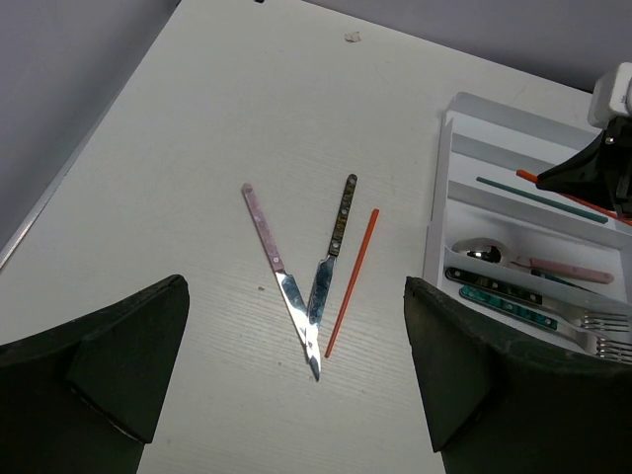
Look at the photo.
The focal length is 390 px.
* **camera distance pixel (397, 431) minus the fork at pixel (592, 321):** -7.8 centimetres
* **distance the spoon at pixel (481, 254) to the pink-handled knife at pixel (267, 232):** 25.5 centimetres
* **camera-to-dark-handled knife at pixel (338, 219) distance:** 45.9 centimetres
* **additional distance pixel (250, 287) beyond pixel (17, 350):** 33.7 centimetres
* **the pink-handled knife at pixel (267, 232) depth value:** 44.0 centimetres
